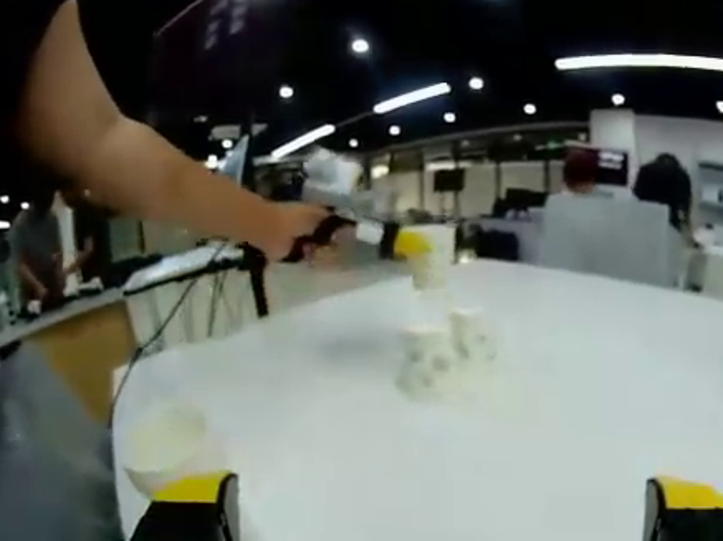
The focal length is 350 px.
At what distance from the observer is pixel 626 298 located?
2.195ft

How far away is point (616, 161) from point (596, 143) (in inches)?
94.55

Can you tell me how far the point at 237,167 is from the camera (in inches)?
27.93

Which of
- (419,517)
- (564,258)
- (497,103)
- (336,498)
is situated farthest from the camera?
(497,103)

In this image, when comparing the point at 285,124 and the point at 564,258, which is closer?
the point at 564,258

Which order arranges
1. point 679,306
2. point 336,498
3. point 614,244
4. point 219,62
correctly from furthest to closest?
point 219,62 > point 614,244 > point 679,306 > point 336,498

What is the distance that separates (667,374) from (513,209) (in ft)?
15.779

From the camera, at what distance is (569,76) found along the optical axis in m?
3.532

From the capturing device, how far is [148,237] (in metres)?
5.470

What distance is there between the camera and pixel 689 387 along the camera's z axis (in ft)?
0.916

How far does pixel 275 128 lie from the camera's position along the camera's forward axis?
225.20 inches

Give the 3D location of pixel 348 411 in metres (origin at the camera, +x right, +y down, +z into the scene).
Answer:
(-0.018, 0.153, 0.366)

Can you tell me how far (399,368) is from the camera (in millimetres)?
458

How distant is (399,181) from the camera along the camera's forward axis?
572.6cm

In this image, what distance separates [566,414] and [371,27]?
3.699 metres

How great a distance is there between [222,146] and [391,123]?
3.066 meters

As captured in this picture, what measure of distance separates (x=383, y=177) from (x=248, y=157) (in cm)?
529.5

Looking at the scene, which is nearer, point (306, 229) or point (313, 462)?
point (313, 462)

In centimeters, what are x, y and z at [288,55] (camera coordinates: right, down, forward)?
(-92.7, -239.8, 333.9)

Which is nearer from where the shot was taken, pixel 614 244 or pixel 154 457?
pixel 154 457

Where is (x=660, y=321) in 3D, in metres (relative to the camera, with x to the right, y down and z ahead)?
(0.585, 0.081, 0.504)

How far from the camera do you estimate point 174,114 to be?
409.7cm

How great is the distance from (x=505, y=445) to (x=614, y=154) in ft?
10.135
